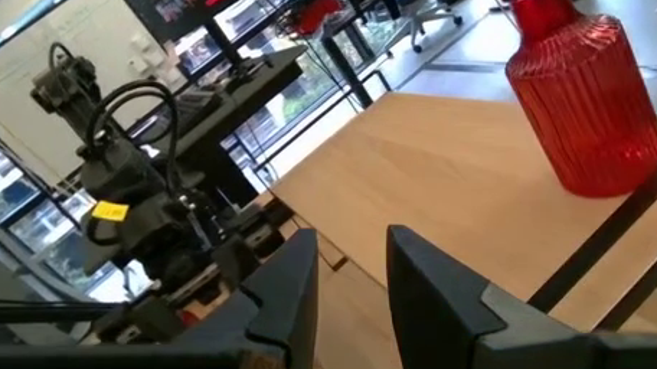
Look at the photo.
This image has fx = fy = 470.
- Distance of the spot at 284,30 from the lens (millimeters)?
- Roughly 2870mm from the viewpoint.
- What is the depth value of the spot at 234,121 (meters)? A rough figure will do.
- 1.17m or so.
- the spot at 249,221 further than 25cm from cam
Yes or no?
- yes
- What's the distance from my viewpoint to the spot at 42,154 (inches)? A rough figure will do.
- Looks like 115in.
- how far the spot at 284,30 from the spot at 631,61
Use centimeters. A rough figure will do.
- The distance is about 281cm.
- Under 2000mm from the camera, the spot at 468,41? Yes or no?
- no
